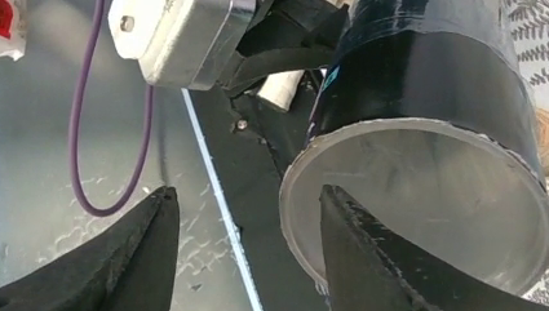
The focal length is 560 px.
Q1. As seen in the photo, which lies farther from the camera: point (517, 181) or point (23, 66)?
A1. Point (23, 66).

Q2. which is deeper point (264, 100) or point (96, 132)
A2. Point (96, 132).

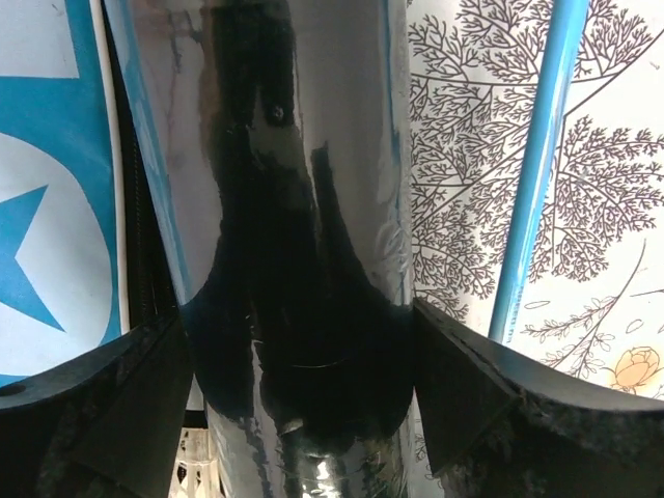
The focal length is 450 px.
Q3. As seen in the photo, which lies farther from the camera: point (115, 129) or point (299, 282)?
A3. Point (115, 129).

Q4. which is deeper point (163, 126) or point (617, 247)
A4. Point (617, 247).

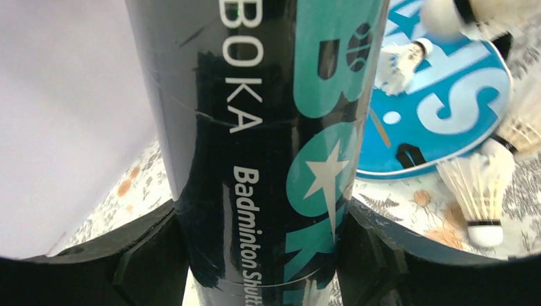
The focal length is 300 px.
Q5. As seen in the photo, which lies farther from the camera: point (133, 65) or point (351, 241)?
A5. Point (133, 65).

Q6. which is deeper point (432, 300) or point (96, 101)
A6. Point (96, 101).

